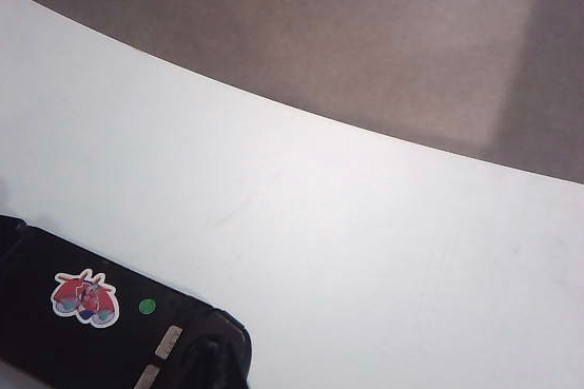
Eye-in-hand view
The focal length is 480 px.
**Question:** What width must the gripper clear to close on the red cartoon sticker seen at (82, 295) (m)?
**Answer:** 0.028 m, roughly.

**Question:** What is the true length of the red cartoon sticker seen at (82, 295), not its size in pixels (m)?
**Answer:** My estimate is 0.042 m.

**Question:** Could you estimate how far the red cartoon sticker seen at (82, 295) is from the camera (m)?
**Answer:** About 0.303 m from the camera.

